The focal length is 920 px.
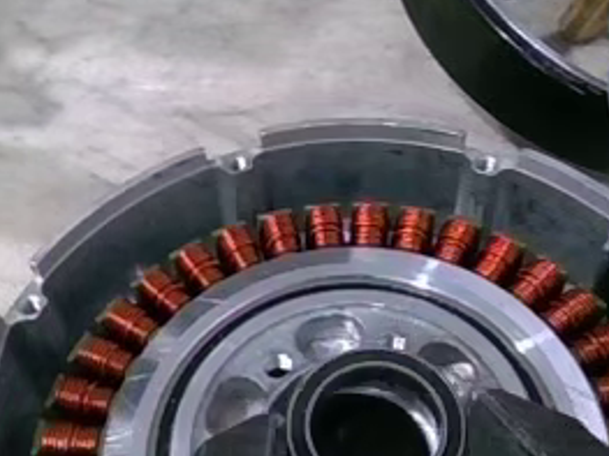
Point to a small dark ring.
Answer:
(371, 436)

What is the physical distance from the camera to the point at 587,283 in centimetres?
12.5

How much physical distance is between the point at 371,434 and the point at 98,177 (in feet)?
0.257

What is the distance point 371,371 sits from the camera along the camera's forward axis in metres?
0.106

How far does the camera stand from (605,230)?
0.399 ft

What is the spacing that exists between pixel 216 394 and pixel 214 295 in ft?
0.048

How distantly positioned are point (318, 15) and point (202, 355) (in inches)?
3.47

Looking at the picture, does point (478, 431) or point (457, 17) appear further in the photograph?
point (457, 17)

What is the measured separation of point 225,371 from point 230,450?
2.9 cm

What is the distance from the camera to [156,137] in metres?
0.167

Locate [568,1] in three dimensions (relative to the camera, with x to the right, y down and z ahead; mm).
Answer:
(48, -41, 174)

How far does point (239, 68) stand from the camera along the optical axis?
0.576ft

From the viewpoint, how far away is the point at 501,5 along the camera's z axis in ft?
0.490

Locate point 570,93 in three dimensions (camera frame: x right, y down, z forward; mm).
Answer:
(41, -20, 145)

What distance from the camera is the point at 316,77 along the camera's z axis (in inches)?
6.83

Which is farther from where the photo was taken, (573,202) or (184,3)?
(184,3)

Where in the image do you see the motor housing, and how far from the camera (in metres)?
(144,320), 0.121 metres

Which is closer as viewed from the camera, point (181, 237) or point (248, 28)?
point (181, 237)

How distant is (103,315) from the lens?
4.76 inches
